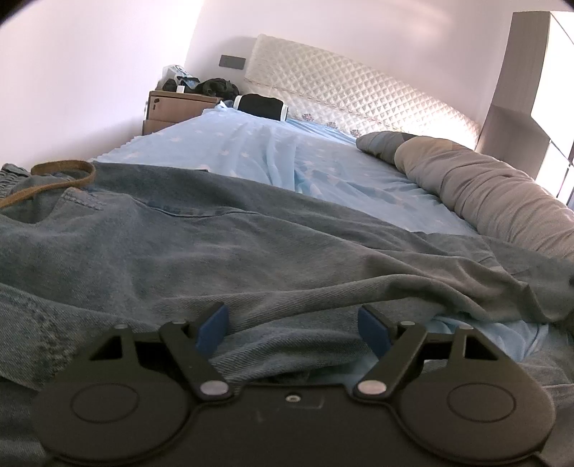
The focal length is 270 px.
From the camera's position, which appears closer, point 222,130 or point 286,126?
point 222,130

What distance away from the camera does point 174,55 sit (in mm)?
1216

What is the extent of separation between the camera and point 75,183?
177 mm

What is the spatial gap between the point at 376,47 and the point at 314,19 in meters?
0.436

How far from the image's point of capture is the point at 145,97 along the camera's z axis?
1122 millimetres

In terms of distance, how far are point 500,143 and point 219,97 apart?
205.1 cm

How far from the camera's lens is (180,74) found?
4.091 ft

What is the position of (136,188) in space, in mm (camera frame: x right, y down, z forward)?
(-146, -52, 219)

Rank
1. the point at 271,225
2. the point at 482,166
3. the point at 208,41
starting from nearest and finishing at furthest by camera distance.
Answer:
the point at 271,225, the point at 482,166, the point at 208,41

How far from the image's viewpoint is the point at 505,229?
46.0cm

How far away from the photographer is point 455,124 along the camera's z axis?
149.2cm

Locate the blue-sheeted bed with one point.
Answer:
(280, 154)

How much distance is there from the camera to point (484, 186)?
533 mm

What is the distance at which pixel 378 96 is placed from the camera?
1434mm

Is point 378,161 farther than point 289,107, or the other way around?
point 289,107

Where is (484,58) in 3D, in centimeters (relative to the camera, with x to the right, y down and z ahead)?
(144.1, -139.2, 124.7)

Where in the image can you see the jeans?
(222, 251)

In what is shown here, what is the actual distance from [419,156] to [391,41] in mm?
1227

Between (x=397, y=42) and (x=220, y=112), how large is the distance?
1.303 m
